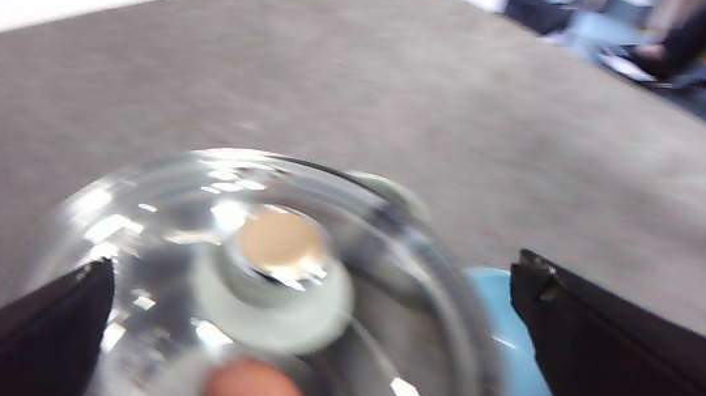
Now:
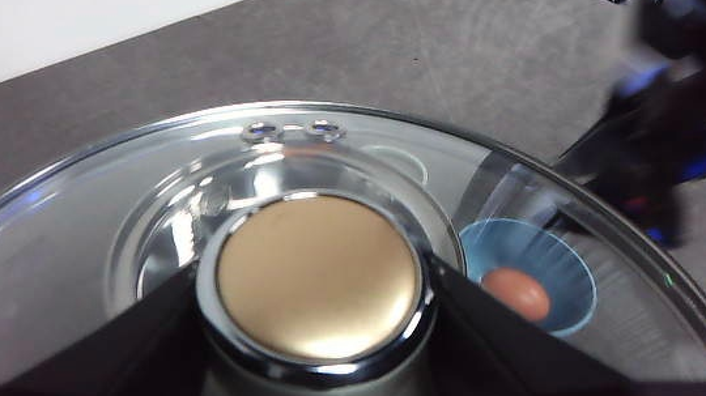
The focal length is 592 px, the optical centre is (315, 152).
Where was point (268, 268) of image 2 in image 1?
moved
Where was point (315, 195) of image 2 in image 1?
moved
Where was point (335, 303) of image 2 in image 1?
moved
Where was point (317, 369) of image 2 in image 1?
moved
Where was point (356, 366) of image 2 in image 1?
moved
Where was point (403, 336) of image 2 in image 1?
moved
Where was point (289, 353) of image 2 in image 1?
moved
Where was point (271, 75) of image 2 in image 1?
[203, 85]
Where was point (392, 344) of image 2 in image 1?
moved
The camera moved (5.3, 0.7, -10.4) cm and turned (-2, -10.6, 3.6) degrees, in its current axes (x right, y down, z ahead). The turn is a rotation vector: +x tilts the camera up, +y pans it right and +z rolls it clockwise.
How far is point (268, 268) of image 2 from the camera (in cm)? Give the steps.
Same point in image 1: it moved, so can't triangulate
Estimated depth ≈ 10.1 cm
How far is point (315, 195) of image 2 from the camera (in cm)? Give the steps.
Same point in image 1: it moved, so can't triangulate
Estimated depth ≈ 11.4 cm
